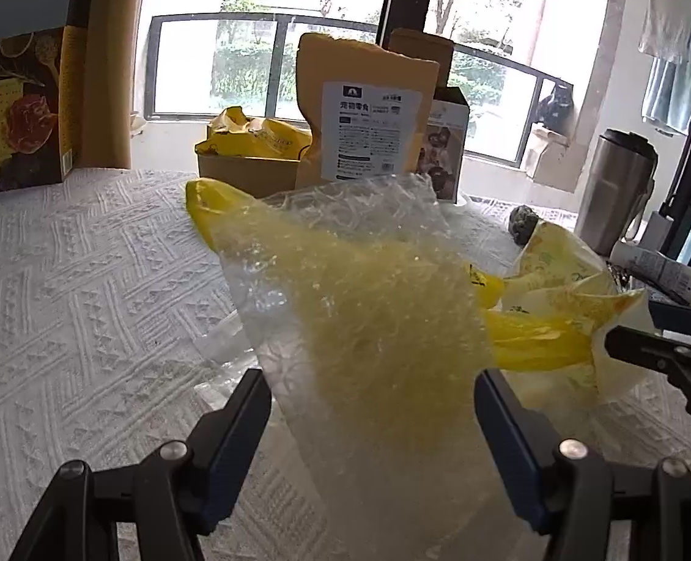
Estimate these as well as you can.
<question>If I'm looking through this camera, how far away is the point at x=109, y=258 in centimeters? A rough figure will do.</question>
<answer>28</answer>
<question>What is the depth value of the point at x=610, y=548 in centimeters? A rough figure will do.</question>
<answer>12</answer>
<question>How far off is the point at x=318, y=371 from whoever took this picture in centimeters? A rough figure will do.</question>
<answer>12</answer>
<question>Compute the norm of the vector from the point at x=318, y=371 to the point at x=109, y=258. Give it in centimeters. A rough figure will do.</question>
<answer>26</answer>
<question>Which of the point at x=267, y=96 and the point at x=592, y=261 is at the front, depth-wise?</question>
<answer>point at x=592, y=261</answer>
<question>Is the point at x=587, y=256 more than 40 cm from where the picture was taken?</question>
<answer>No.</answer>
